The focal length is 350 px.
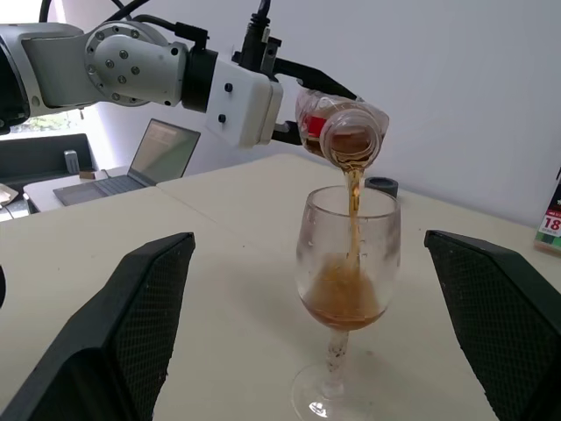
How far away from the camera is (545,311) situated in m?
0.061

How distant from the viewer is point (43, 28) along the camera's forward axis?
0.234 metres

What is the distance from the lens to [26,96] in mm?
235

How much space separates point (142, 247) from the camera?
0.275ft

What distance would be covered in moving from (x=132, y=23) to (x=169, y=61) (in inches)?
1.35

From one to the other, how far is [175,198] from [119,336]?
0.595 metres

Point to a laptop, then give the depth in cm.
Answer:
(151, 156), 93.8 cm

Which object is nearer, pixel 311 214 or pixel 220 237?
pixel 311 214

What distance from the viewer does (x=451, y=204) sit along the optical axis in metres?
0.639

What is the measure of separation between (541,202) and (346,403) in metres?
0.494

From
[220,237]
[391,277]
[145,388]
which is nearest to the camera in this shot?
[145,388]

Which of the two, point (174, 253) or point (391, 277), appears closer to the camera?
point (174, 253)

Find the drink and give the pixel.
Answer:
[353,206]

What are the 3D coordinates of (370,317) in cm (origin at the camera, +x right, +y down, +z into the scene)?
(5.8, 6.4, 20.9)

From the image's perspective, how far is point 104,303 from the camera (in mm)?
64

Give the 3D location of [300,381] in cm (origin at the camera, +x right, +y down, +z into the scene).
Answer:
(2.0, 14.0, 28.2)

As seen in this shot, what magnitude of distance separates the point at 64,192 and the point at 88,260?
0.532 meters

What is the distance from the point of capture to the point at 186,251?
0.096 meters

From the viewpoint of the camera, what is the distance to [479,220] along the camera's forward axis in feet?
1.886
